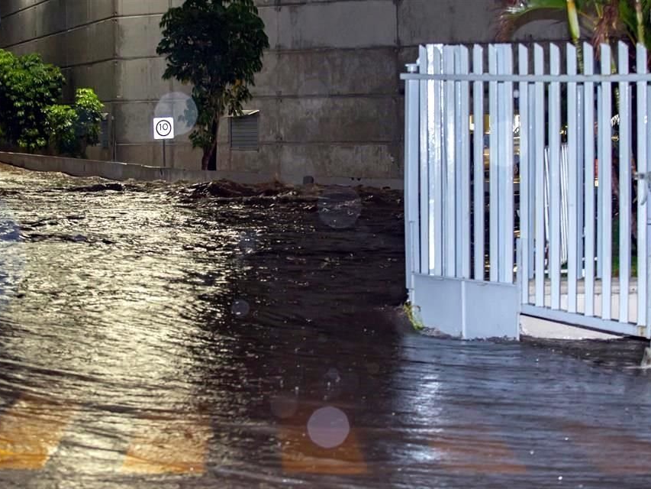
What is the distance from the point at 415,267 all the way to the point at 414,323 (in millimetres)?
463

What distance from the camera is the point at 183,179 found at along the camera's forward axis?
2984cm

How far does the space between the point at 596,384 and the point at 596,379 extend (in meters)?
0.17

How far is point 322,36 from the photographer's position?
3272 centimetres

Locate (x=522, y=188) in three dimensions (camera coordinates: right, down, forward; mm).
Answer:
(1485, -423, 9260)

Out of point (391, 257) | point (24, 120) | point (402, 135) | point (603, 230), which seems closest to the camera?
point (603, 230)

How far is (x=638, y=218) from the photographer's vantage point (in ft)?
28.8

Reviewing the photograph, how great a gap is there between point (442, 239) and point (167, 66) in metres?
23.8

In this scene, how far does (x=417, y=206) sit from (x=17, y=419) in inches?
158

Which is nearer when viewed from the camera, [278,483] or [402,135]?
[278,483]

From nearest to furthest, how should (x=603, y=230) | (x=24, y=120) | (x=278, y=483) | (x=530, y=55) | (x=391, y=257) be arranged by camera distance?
(x=278, y=483) < (x=603, y=230) < (x=391, y=257) < (x=530, y=55) < (x=24, y=120)

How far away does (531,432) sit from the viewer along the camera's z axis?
696 cm

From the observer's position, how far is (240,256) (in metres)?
14.7

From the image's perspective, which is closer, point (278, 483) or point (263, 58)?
point (278, 483)

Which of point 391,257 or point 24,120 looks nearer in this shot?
point 391,257

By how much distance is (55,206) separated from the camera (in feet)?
73.1

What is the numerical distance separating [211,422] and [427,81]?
12.6 ft

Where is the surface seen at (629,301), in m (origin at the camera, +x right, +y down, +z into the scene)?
(2.26, 0.42, 9.13)

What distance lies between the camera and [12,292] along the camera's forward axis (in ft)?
38.4

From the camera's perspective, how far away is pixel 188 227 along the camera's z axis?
59.9 feet

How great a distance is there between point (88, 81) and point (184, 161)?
6.03 m

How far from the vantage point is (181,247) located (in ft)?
50.7

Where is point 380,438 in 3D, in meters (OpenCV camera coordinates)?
(0.30, 1.07, 6.79)
